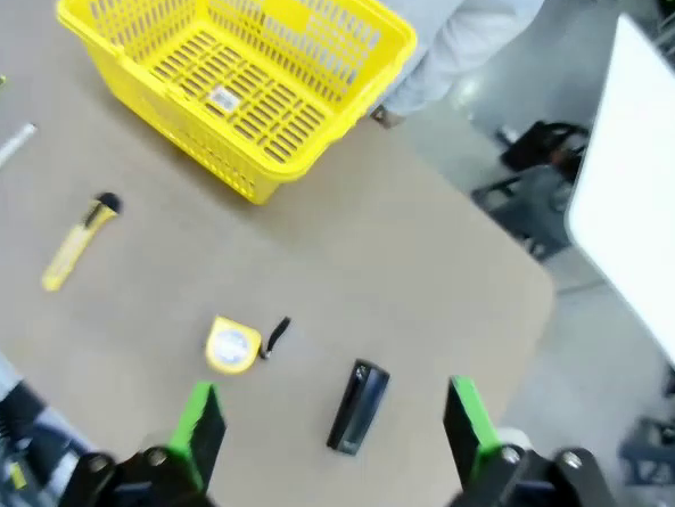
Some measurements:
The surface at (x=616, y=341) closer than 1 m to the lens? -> no
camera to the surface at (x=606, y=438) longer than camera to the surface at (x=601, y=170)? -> yes
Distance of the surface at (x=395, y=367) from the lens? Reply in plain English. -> Around 0.53 m.
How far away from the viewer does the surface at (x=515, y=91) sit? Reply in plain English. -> Looks like 2.09 m.
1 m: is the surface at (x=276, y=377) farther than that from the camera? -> no
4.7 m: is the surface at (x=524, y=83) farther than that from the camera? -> no
